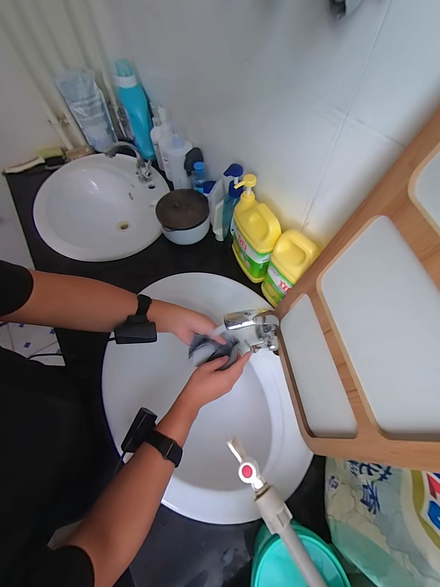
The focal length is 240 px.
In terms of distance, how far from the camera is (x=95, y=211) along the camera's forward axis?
3.325ft

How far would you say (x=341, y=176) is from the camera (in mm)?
382

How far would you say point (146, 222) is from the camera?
97.7 centimetres

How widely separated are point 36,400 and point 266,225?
0.59m

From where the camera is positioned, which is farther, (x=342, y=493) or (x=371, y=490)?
(x=342, y=493)

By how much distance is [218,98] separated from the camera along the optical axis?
98.5 centimetres

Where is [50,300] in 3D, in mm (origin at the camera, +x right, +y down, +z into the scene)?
(-253, 11, 355)

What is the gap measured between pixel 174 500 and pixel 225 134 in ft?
4.75

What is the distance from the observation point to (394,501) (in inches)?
12.10

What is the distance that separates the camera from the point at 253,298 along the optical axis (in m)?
0.63

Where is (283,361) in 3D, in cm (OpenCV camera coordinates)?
(15.1, 16.0, 56.1)

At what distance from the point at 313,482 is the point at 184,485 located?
0.814 feet

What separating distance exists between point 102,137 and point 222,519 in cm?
131.1

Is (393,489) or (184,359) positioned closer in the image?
(393,489)

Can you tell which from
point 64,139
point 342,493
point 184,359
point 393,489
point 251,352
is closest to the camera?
point 393,489

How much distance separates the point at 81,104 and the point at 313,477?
1375 millimetres

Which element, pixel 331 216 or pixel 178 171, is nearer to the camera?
pixel 331 216

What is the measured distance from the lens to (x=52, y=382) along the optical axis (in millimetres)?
501

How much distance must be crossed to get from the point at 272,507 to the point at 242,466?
0.07m

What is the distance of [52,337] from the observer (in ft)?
1.95

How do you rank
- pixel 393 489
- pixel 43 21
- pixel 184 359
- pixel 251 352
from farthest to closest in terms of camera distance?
1. pixel 43 21
2. pixel 184 359
3. pixel 251 352
4. pixel 393 489

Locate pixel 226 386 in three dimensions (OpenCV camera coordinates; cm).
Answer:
(1.2, 17.9, 45.9)

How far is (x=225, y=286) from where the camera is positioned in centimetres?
66.2
